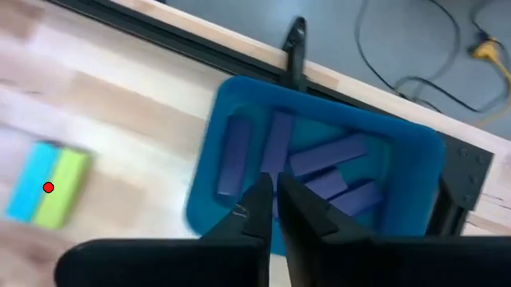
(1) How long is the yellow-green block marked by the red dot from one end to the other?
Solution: About 7.2 cm.
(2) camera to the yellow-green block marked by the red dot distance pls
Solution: About 22.8 cm.
